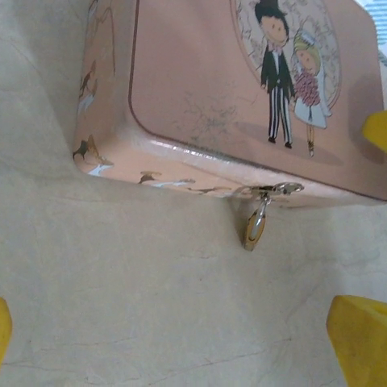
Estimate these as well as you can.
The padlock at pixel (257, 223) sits 26 centimetres from the camera.
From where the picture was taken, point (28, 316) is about 17 centimetres away.
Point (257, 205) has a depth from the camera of 30 centimetres.
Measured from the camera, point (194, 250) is 25 centimetres away.
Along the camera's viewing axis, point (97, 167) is 19 centimetres out.
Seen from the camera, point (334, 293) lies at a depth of 35 centimetres.
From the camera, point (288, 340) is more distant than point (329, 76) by 6 centimetres.
